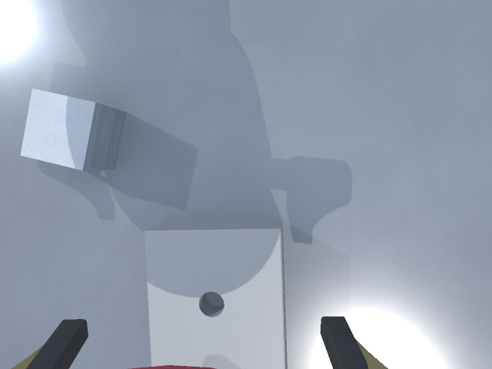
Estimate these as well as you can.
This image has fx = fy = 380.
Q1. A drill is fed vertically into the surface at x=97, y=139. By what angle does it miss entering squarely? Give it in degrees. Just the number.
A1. 90

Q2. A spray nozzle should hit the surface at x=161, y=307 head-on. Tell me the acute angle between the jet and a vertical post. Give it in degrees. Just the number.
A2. 0

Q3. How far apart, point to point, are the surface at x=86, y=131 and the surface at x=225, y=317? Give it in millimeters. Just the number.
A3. 91

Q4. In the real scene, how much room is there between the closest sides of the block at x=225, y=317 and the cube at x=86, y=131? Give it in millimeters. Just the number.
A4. 33

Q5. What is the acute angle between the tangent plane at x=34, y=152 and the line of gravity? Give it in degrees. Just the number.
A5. 90

